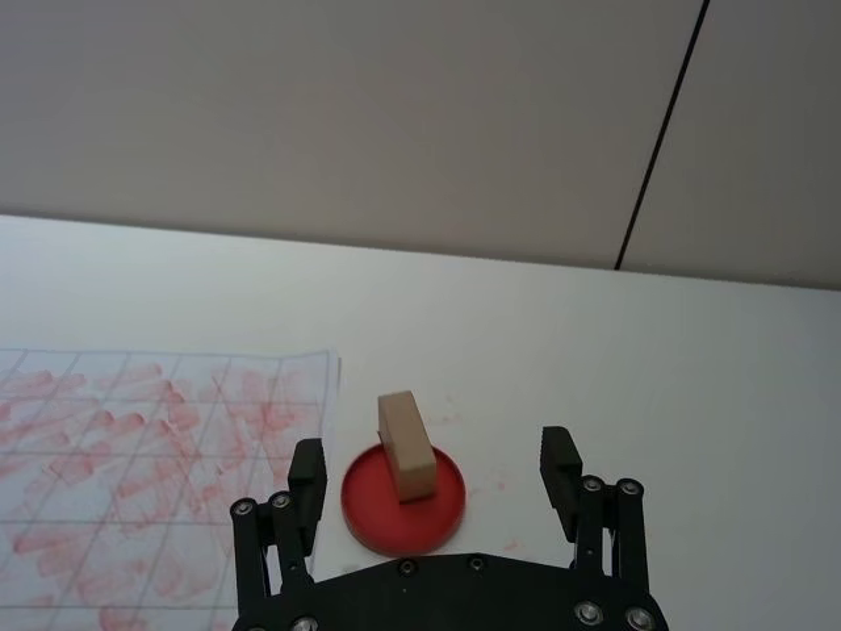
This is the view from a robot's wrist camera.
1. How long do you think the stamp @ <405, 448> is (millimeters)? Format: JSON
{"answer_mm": 54}
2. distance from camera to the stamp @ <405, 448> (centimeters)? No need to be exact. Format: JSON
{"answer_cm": 25}
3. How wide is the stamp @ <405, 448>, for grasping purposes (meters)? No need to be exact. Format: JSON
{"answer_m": 0.02}
